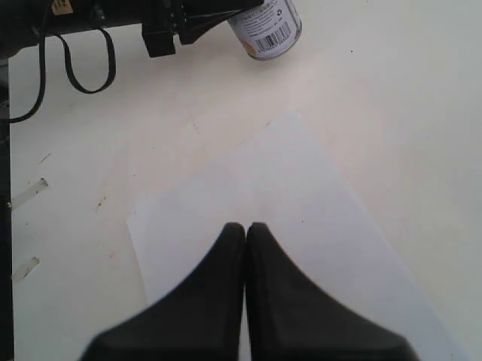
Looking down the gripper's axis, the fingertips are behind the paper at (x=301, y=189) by 23 centimeters.
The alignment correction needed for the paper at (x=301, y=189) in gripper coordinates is 6 centimeters right and 8 centimeters down.
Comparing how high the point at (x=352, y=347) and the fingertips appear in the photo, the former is lower.
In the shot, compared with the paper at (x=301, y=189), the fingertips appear lower.
